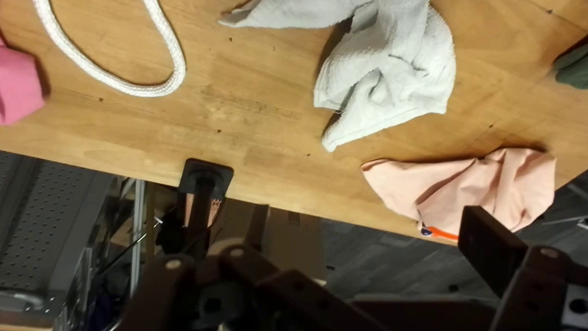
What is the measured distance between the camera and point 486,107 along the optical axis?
1.589 feet

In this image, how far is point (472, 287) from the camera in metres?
3.167

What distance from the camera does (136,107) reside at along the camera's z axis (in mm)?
471

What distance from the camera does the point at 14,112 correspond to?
439mm

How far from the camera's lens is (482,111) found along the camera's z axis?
49.0 cm

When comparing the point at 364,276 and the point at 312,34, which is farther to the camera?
the point at 364,276

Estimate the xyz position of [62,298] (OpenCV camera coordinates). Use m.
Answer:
(-0.609, 0.350, 0.946)

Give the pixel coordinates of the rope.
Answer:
[137,91]

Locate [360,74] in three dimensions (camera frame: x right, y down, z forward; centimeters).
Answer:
(7.4, -10.1, 39.5)

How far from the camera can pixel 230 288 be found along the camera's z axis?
11.2 cm

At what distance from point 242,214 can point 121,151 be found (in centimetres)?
58.9

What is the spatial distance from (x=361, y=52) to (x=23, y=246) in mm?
1058

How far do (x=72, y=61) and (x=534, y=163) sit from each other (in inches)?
24.75

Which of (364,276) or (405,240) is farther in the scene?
(364,276)

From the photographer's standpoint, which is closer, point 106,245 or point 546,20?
point 546,20

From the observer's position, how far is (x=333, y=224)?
7.633ft

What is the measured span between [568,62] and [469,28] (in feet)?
0.440

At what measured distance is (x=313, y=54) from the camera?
1.375 ft
